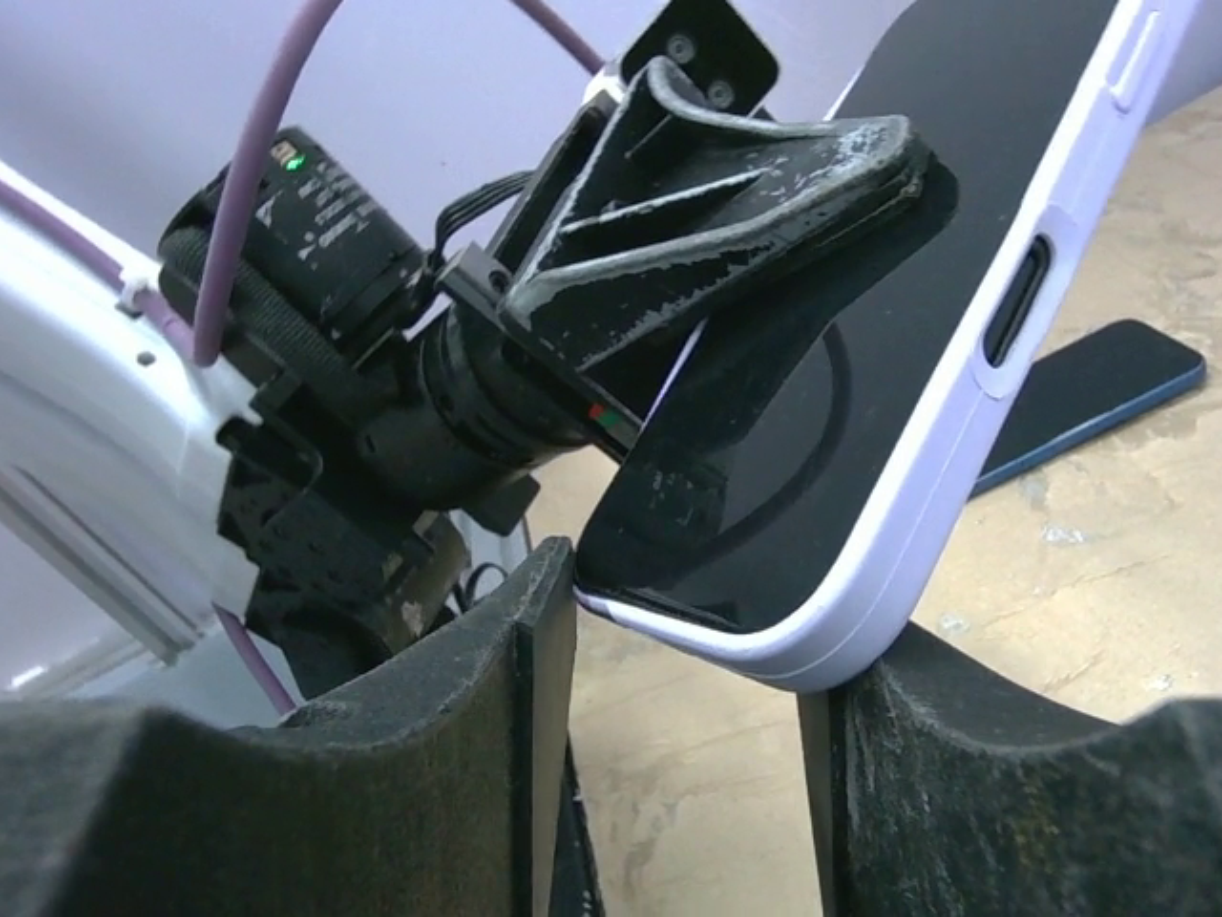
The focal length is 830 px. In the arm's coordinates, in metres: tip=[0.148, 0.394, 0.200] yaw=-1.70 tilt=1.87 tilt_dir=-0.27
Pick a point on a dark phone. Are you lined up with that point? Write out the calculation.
Dark phone: at (1127, 367)
Where the gripper would land if lowered straight down: (686, 556)
Gap right in the image ≈ 0.168 m
Gap up in the image ≈ 0.268 m
Image right, in the arm's axes = (cos(yaw), sin(yaw)) = (cos(-1.70), sin(-1.70)) = (-0.129, -0.992)
Image up, in the arm's axes = (-sin(yaw), cos(yaw)) = (0.992, -0.129)
Move = gap right × image right + gap up × image up = 0.168 × (-0.129, -0.992) + 0.268 × (0.992, -0.129) = (0.244, -0.201) m
Goal = tip + move = (0.148, 0.394) + (0.244, -0.201) = (0.392, 0.193) m
Length of the move = √(0.244² + (-0.201)²) = 0.316 m
Lined up (within 0.02 m)? 0.316 ≥ 0.02, so no
